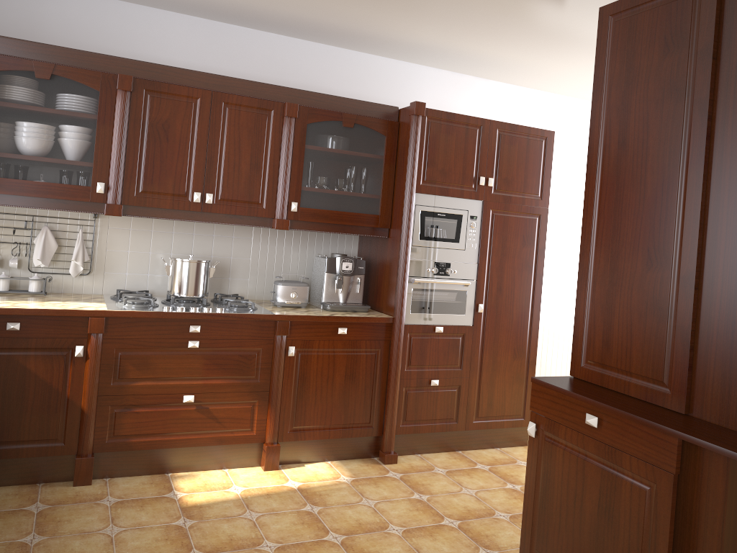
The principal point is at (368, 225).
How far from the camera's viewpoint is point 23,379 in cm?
286

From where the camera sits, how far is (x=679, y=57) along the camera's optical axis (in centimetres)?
207

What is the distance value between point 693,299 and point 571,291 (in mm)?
3037

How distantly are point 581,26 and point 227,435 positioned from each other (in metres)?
2.80

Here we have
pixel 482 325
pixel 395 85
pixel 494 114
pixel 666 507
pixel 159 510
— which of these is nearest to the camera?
pixel 666 507

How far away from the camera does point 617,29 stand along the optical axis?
7.63 ft

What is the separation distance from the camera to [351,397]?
353 cm

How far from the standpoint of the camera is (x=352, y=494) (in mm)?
3095

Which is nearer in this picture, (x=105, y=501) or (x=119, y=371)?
(x=105, y=501)

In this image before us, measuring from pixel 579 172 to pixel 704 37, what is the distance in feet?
9.81

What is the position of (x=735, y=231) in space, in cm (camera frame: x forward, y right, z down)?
(187, 108, 2)

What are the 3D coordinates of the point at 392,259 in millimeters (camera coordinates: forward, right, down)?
(3695, 140, 197)

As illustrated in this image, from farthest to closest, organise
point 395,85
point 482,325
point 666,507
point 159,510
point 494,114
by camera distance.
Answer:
point 494,114 → point 395,85 → point 482,325 → point 159,510 → point 666,507

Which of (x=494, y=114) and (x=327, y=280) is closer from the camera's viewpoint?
(x=327, y=280)

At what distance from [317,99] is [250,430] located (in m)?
1.82

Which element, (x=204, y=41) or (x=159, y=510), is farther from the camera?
(x=204, y=41)

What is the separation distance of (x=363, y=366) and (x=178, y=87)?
1.79 metres

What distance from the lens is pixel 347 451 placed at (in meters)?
3.55

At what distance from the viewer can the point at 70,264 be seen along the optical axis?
3388 mm

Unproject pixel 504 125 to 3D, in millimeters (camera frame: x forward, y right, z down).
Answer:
(3920, 836, -615)

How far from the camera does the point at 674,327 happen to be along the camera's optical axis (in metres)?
2.01

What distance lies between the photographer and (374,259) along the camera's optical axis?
3916 millimetres

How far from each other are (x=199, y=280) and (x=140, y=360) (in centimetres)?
51
